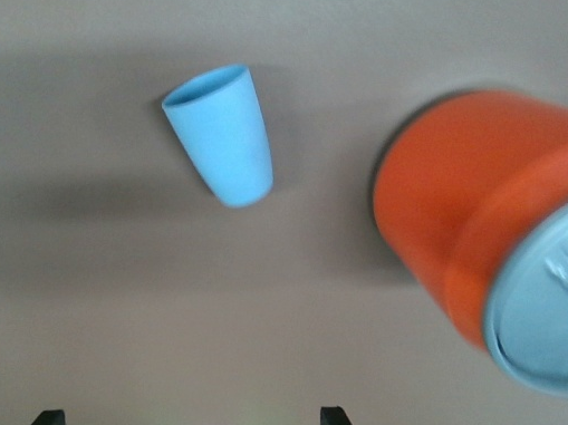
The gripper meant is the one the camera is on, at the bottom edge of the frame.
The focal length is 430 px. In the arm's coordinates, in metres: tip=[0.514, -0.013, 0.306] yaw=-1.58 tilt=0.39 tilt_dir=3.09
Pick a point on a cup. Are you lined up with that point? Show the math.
Cup: at (213, 113)
Where the gripper would land: (211, 183)
Error right in the image: about 0.004 m
Error up in the image: about 0.067 m
Image right, in the arm's axes = (cos(yaw), sin(yaw)) = (cos(-1.58), sin(-1.58)) = (-0.009, -1.000)
Image up, in the arm's axes = (-sin(yaw), cos(yaw)) = (1.000, -0.009)
Move = error right * image right + error up * image up = 0.004 * (-0.009, -1.000) + 0.067 * (1.000, -0.009) = (0.067, -0.005) m
Target = tip + move = (0.514, -0.013) + (0.067, -0.005) = (0.581, -0.018) m
Distance to move = sqrt(0.067^2 + (-0.005)^2) = 0.067 m
Lined up (within 0.02 m)? 0.067 >= 0.02, so no
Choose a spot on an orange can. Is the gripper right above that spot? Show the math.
Orange can: at (477, 185)
Where the gripper would land: (211, 183)
Error right in the image: about 0.180 m
Error up in the image: about 0.033 m
Image right, in the arm's axes = (cos(yaw), sin(yaw)) = (cos(-1.58), sin(-1.58)) = (-0.009, -1.000)
Image up, in the arm's axes = (-sin(yaw), cos(yaw)) = (1.000, -0.009)
Move = error right * image right + error up * image up = 0.180 * (-0.009, -1.000) + 0.033 * (1.000, -0.009) = (0.031, -0.180) m
Target = tip + move = (0.514, -0.013) + (0.031, -0.180) = (0.545, -0.193) m
Distance to move = sqrt(0.031^2 + (-0.180)^2) = 0.183 m
Lined up (within 0.02 m)? 0.183 >= 0.02, so no
